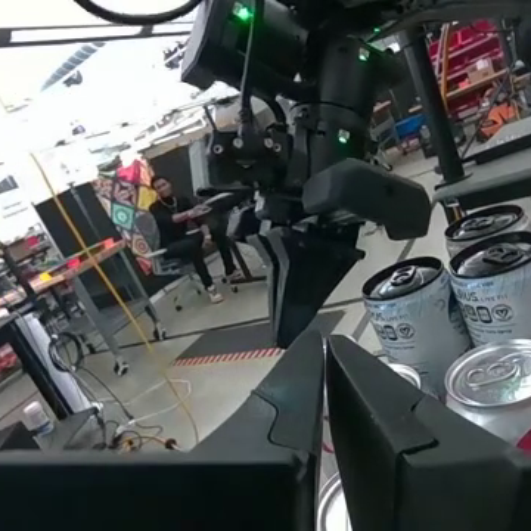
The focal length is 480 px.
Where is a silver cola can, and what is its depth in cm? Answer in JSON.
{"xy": [412, 307], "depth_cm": 27.9}
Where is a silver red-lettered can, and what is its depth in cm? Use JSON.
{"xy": [516, 393], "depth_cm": 21.3}
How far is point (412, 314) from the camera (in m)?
0.281
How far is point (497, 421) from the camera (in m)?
0.209
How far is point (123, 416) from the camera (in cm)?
316.5
